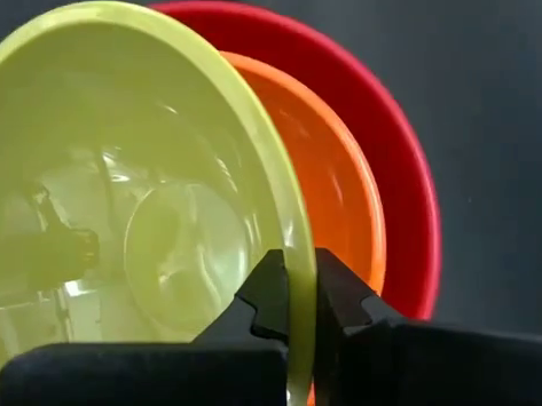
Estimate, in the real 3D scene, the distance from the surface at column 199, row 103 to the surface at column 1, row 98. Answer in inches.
~3.2 in

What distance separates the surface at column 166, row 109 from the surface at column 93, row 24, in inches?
~1.5 in

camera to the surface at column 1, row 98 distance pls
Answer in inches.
~5.3 in

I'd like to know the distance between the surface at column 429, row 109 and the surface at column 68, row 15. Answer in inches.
~10.0 in

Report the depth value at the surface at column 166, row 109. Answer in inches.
~5.5 in

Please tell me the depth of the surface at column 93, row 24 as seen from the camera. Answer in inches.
~4.3 in

